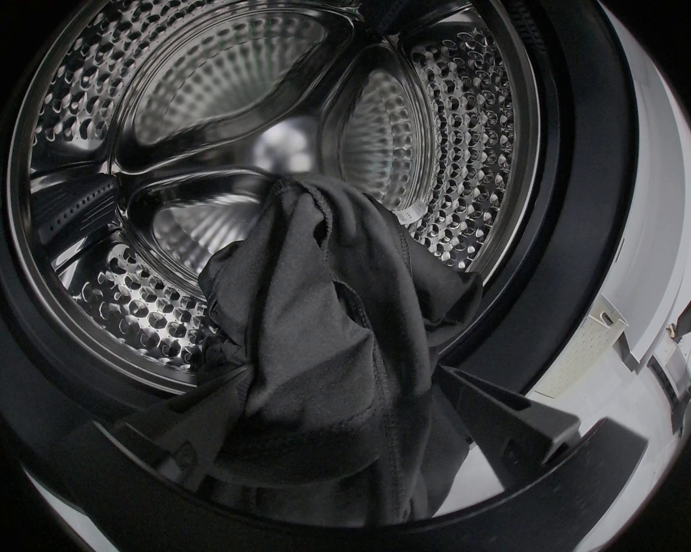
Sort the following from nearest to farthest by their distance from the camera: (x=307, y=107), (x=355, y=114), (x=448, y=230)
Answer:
(x=307, y=107), (x=355, y=114), (x=448, y=230)

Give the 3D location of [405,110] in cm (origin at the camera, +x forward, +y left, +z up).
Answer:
(25.5, -10.9, 29.5)

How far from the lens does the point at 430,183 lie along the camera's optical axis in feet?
0.954

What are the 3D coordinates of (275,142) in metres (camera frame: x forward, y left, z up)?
(0.180, 0.079, 0.154)

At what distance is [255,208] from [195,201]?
8.1cm

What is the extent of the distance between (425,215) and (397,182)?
0.090 metres

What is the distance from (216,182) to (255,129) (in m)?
0.077

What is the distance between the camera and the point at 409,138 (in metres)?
0.289

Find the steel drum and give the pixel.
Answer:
(216, 107)

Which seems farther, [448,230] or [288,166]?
[448,230]

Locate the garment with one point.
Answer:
(324, 322)

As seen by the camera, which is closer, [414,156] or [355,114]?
[355,114]

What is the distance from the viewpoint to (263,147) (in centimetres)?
17.8

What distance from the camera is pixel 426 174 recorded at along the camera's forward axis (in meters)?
0.295

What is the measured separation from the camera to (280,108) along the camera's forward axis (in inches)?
6.46

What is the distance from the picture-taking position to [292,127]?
178mm

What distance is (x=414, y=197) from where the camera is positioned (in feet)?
1.052

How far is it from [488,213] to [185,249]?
0.426 meters

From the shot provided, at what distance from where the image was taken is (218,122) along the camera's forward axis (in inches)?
5.89
